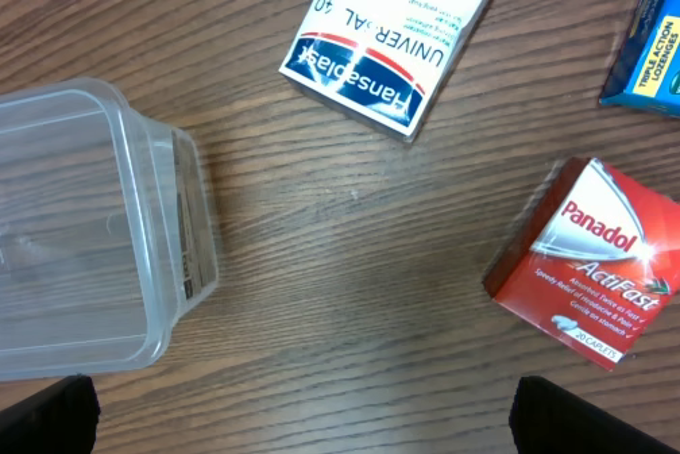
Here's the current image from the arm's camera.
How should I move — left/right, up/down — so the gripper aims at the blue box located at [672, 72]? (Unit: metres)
right by 0.174, then up by 0.059
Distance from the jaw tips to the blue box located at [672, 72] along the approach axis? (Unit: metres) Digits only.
0.146
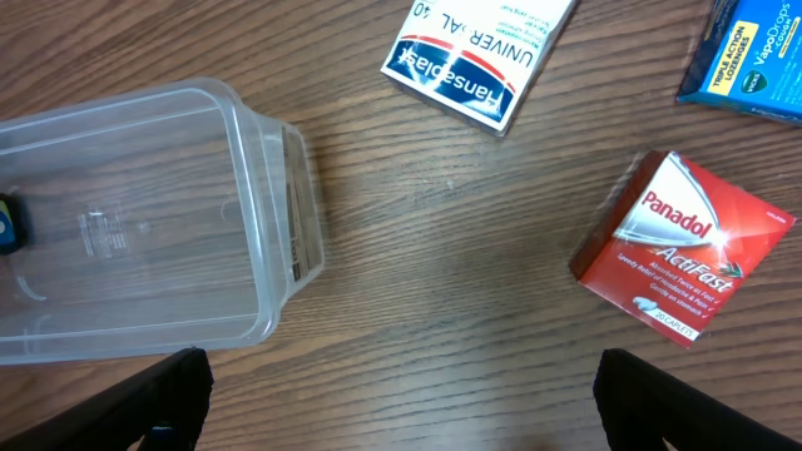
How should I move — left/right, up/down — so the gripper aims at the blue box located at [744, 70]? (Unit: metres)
right by 0.175, then up by 0.057
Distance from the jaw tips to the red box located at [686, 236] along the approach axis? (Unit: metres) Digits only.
0.123
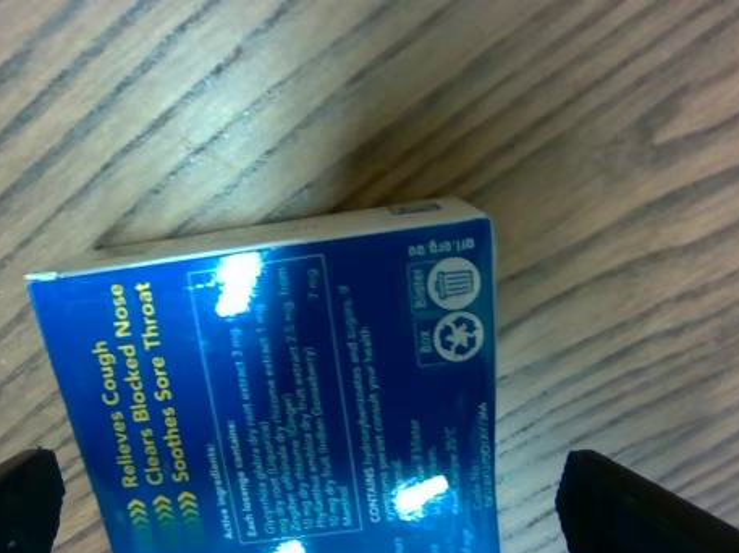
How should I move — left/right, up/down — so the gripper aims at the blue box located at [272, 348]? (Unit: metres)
left by 0.005, then up by 0.023
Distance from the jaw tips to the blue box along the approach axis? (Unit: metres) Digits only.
0.008
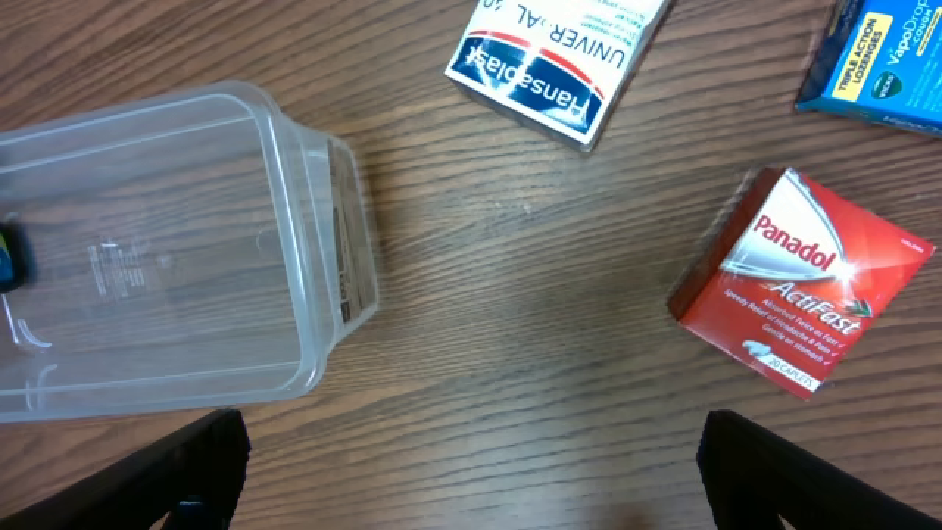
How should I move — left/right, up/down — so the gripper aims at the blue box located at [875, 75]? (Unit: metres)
right by 0.173, then up by 0.060
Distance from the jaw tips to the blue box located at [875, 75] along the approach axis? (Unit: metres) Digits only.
0.146
